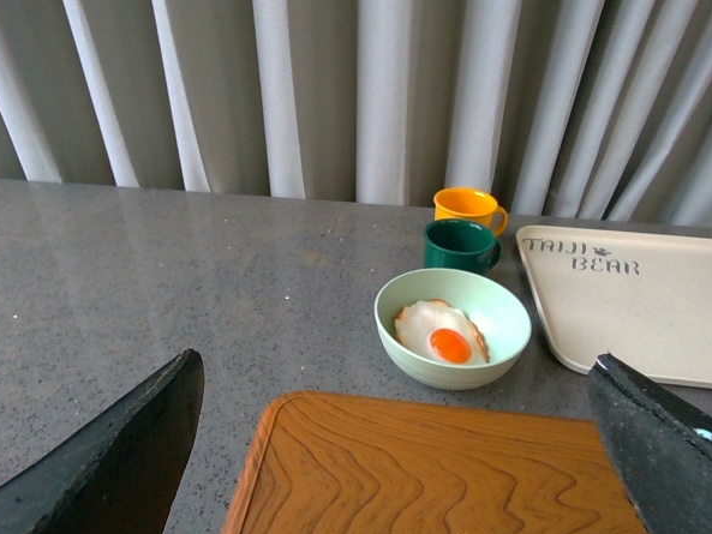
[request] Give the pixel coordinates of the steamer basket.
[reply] No steamer basket in view, so I can't say.
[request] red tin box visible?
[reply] No
